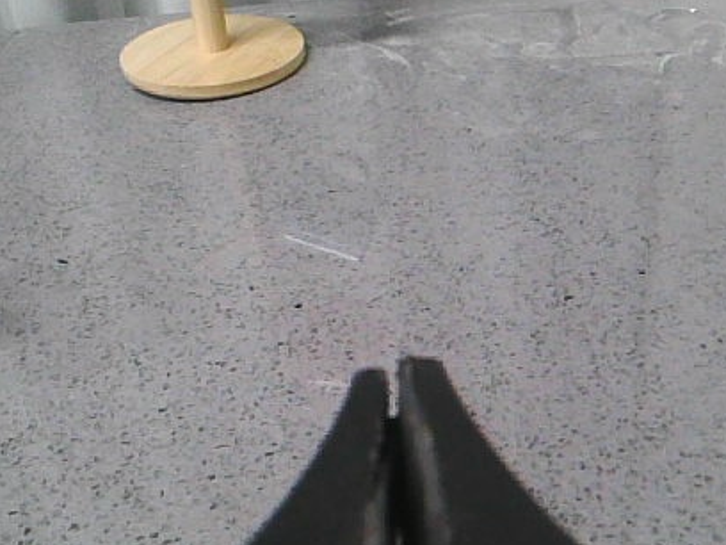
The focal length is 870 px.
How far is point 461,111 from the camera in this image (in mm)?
508

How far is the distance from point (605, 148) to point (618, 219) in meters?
0.071

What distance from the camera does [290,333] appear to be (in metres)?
0.354

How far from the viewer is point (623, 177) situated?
426 mm

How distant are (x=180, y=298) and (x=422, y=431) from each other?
0.982 feet

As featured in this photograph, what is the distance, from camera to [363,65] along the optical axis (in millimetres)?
583

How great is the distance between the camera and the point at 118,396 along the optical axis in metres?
0.336

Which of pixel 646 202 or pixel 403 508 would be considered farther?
pixel 646 202

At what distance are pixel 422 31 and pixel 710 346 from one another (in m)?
0.374

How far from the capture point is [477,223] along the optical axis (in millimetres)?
406

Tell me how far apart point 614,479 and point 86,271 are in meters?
0.251

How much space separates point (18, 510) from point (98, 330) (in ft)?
0.297

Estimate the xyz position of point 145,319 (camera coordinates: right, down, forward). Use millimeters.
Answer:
(-91, 19, 373)

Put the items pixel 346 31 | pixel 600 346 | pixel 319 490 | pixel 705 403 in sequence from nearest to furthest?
pixel 319 490 < pixel 705 403 < pixel 600 346 < pixel 346 31

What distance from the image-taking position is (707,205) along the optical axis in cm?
39.7

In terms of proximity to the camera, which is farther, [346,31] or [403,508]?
[346,31]

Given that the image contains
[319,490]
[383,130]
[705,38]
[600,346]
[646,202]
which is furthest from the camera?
[705,38]

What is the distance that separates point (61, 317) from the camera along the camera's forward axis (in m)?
0.381

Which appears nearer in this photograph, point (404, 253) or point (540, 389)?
point (540, 389)

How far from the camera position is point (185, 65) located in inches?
22.46

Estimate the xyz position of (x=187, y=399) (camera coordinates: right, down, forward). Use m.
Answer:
(-0.064, 0.046, 0.330)

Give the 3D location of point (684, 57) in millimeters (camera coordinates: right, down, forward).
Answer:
(205, -136, 540)

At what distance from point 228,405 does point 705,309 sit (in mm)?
186
